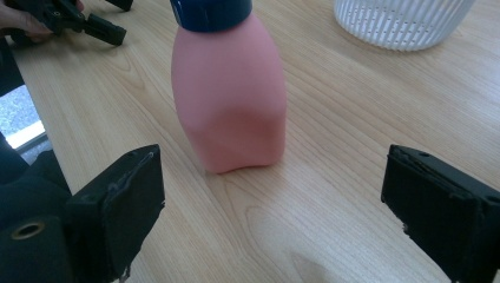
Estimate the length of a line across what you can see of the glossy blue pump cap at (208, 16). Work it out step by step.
True span ≈ 3.3 cm
Edge pixels: (176, 16), (247, 16)
Span in the image = 247 - 176 = 71 px
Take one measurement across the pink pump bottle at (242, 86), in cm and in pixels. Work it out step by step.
True span ≈ 6.3 cm
Edge pixels: (172, 86), (284, 86)
Span in the image = 284 - 172 = 112 px
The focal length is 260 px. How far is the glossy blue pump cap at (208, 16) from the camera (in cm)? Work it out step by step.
Distance from the camera = focal length × true span / span in the image = 260 × 3.3 / 71 = 12.1 cm
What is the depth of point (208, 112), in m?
0.143
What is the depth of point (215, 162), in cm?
18.4
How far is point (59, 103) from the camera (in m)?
0.269
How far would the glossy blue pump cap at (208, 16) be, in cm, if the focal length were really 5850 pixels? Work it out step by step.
Distance from the camera = focal length × true span / span in the image = 5850 × 3.3 / 71 = 271.9 cm
